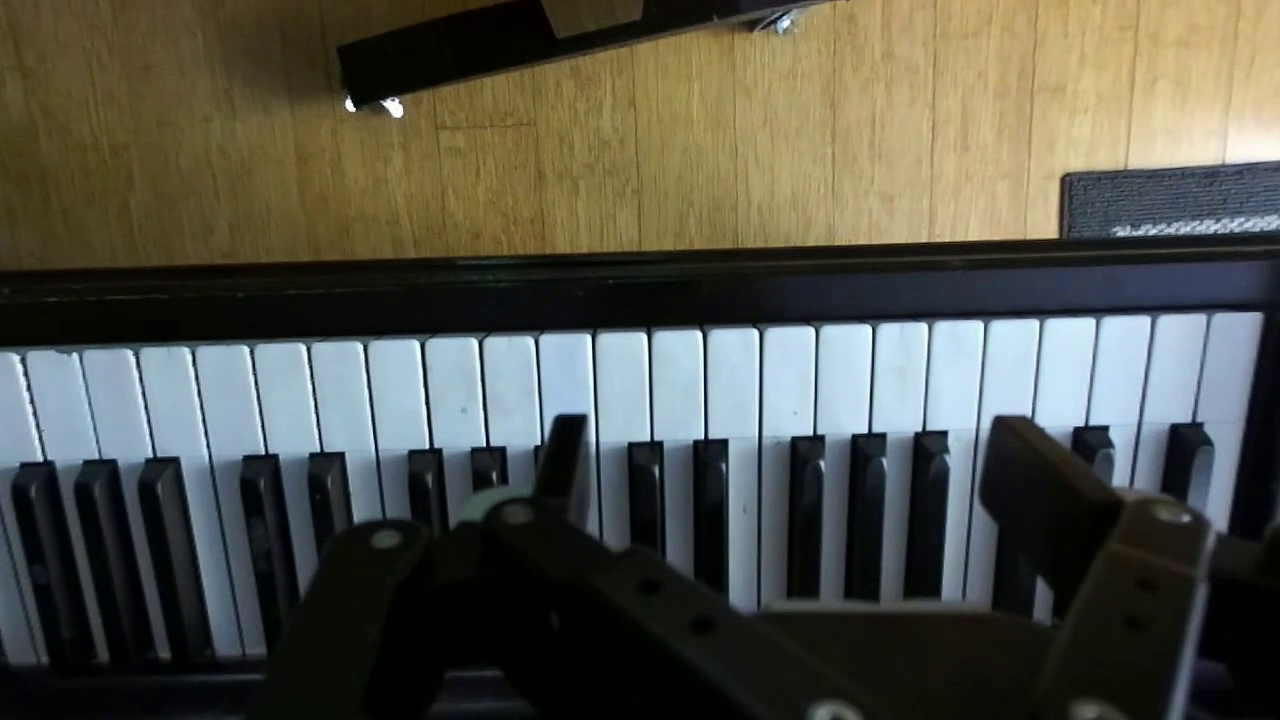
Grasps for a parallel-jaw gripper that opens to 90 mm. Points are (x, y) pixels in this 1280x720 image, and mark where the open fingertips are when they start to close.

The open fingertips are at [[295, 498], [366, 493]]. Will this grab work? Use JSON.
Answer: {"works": true}

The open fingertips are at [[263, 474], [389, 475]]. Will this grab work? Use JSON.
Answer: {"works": false, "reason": "blocked"}

